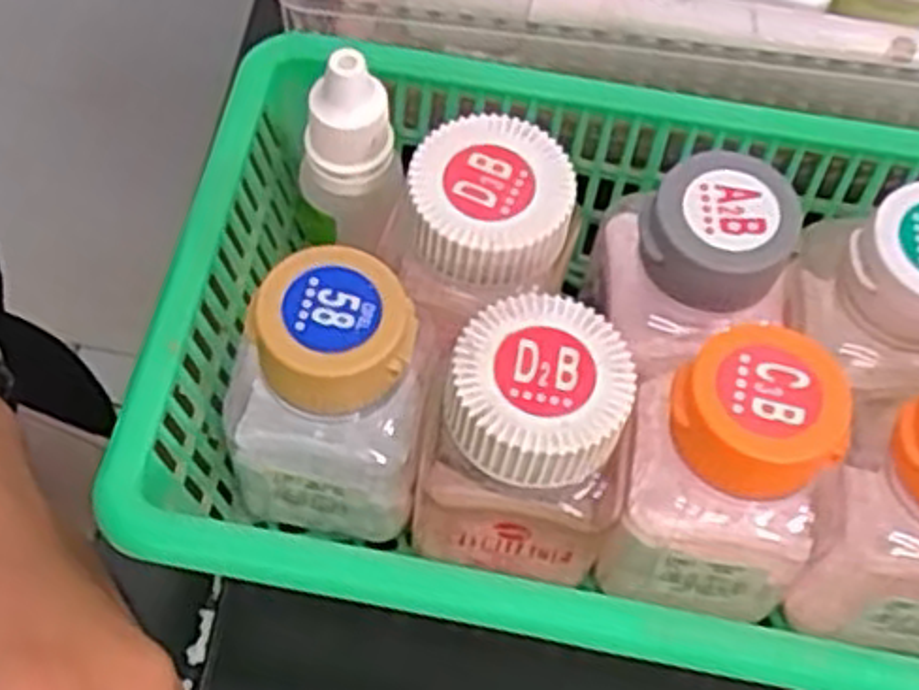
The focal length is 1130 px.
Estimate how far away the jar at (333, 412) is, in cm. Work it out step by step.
Opposite edges: (327, 244), (329, 535)
True span ≈ 5.9 cm
Span in pixels = √((329 − 327)² + (535 − 244)²) = 291 px
Distance from the camera = focal length × true span / span in pixels = 1130 × 5.9 / 291 = 22.9 cm
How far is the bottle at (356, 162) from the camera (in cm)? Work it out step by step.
Opposite edges: (363, 54), (340, 244)
True span ≈ 4.3 cm
Span in pixels = √((363 − 340)² + (244 − 54)²) = 191 px
Distance from the camera = focal length × true span / span in pixels = 1130 × 4.3 / 191 = 25.4 cm
